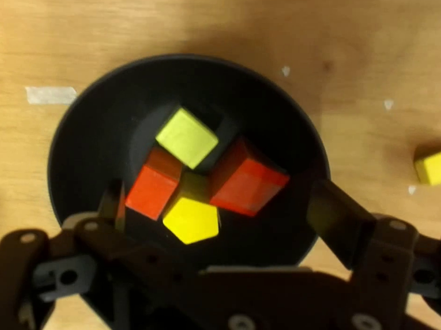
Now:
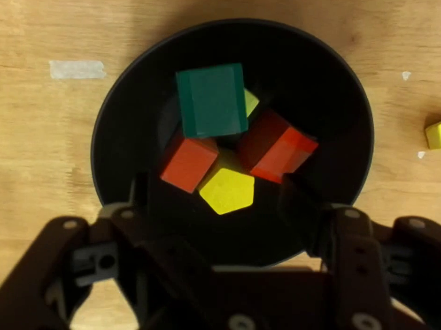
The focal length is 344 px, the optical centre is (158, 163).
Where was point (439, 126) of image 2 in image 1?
[426, 161]
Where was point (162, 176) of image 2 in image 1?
[126, 203]
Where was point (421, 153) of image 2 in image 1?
[411, 188]
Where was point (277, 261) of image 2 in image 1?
hidden
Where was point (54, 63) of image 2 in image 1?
[30, 88]
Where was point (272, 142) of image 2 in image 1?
[233, 173]
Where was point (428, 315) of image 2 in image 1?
on the gripper
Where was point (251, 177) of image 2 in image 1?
[214, 208]
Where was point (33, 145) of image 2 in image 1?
[15, 164]
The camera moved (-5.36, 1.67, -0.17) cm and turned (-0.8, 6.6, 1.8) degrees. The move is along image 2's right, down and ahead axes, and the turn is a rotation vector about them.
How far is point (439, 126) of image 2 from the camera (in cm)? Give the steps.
Same point in image 1: (426, 161)
Lens distortion: small
Without the rotation = (426, 161) rotated by (0.8, -6.6, -1.8) degrees = (367, 149)
Parallax in x = 367 − 439 = -72 px
Pixels from centre = 367 − 158 = 209 px
Depth = (focal length × move right − pixels from centre × move ahead) ÷ parallax = (344 × (-5.36) − 209 × (-0.17)) ÷ (-72) = (-1843.84 − (-35.53)) ÷ (-72) = -1808.31 ÷ (-72) = 25.1 cm
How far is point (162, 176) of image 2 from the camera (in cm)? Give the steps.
Same point in image 1: (126, 203)
Lens distortion: small
Without the rotation = (126, 203) rotated by (0.8, -6.6, -1.8) degrees = (87, 200)
Parallax in x = 87 − 162 = -75 px
Pixels from centre = 87 − 158 = -71 px
Depth = (focal length × move right − pixels from centre × move ahead) ÷ parallax = (344 × (-5.36) − (-71) × (-0.17)) ÷ (-75) = (-1843.84 − 12.07) ÷ (-75) = -1855.91 ÷ (-75) = 24.7 cm
